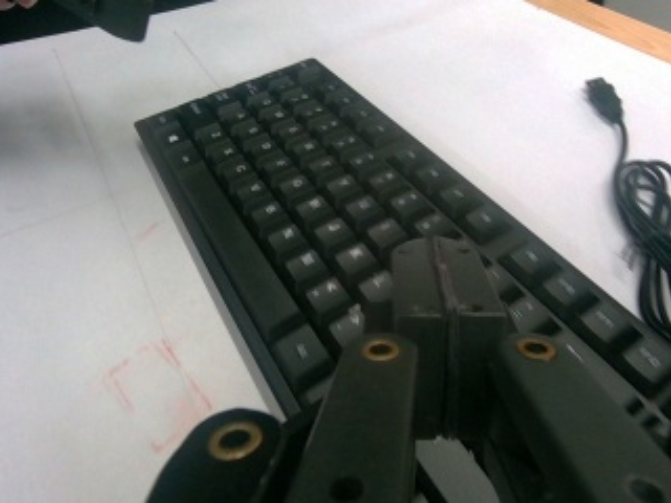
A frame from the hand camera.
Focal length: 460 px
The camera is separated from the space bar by 7 in.
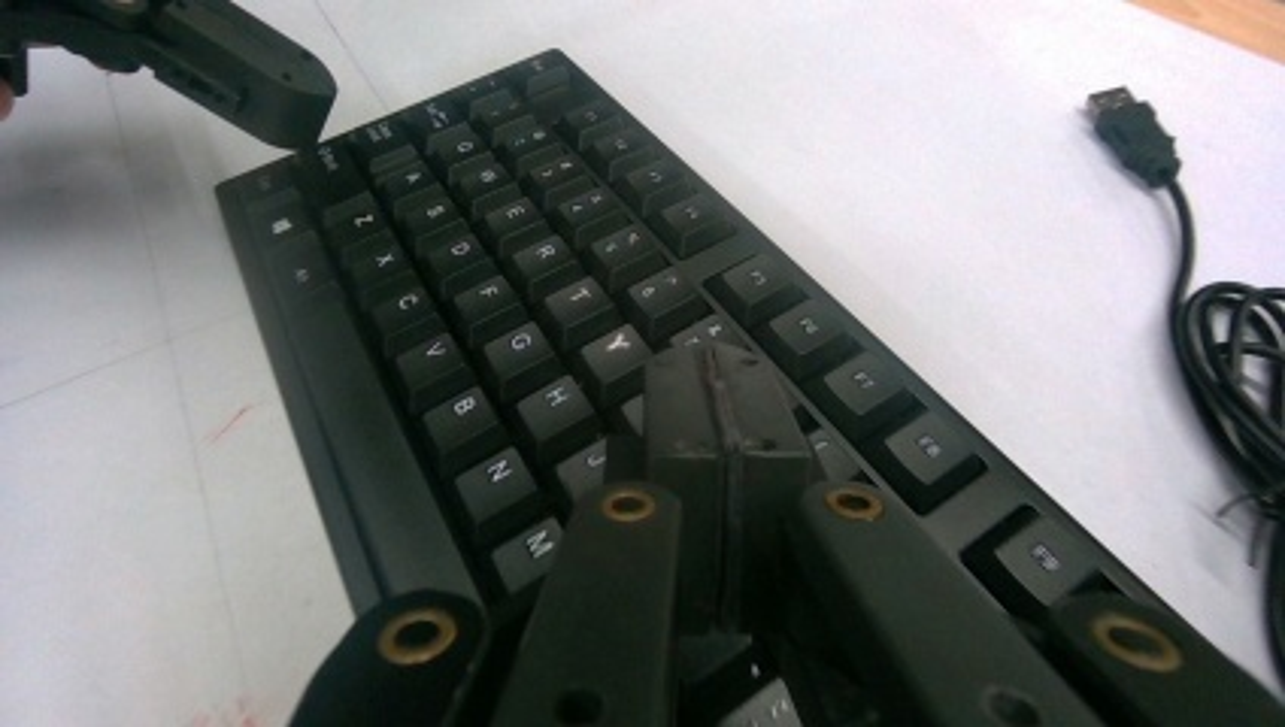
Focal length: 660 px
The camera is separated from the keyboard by 7 in.
